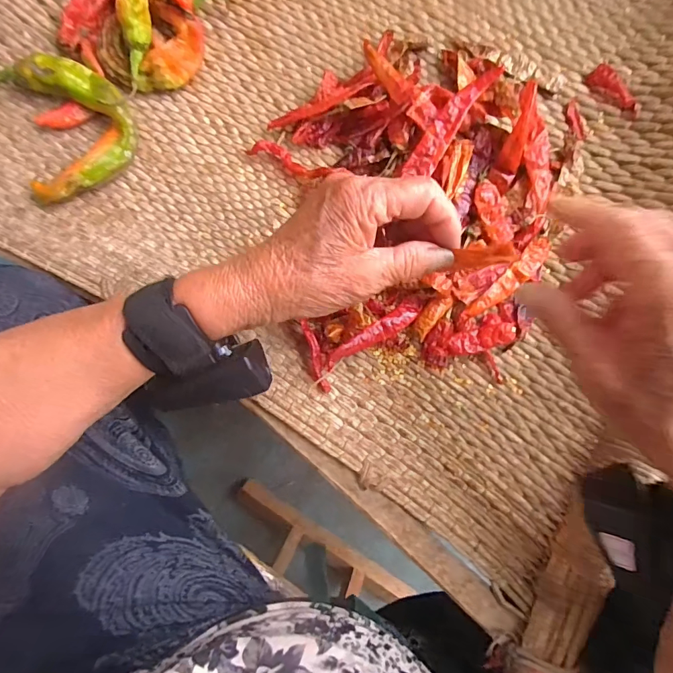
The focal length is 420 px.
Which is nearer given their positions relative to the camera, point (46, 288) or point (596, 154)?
point (46, 288)

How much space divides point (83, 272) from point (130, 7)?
0.20m

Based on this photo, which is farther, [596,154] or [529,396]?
[596,154]

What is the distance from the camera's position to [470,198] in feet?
1.08

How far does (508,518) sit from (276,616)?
0.19m

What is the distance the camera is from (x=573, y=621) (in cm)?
26.6

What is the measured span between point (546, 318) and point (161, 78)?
34.7 cm

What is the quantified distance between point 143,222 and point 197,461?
434 millimetres

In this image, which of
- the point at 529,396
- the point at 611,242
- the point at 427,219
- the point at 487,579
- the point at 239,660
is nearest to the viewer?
the point at 611,242

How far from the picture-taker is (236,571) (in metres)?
0.35

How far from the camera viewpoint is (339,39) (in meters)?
0.36

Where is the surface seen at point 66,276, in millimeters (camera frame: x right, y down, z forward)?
(-194, -43, 304)

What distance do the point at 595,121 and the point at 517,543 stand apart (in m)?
0.35

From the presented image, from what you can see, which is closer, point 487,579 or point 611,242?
point 611,242

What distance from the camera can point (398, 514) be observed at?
30.5cm

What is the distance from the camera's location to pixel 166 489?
12.53 inches

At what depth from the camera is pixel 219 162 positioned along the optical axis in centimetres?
35.2

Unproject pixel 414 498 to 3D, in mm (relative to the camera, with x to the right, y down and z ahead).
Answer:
(56, 116, 302)

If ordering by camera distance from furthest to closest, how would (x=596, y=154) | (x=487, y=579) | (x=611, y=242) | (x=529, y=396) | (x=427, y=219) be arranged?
(x=596, y=154)
(x=529, y=396)
(x=487, y=579)
(x=427, y=219)
(x=611, y=242)

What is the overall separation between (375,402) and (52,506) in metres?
0.22

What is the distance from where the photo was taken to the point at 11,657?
0.27 metres

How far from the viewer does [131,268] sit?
0.32 m

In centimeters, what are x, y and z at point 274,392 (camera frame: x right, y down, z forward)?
(-4.5, 4.1, 30.9)
